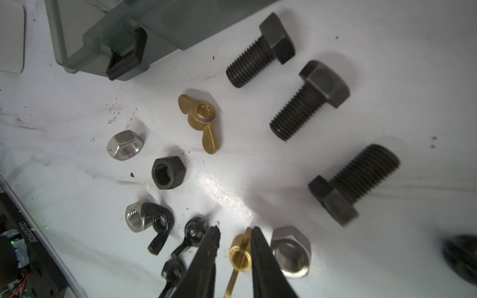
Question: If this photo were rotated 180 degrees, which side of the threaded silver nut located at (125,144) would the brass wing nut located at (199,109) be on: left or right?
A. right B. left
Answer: B

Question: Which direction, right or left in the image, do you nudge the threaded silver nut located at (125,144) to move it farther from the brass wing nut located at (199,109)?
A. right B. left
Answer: B

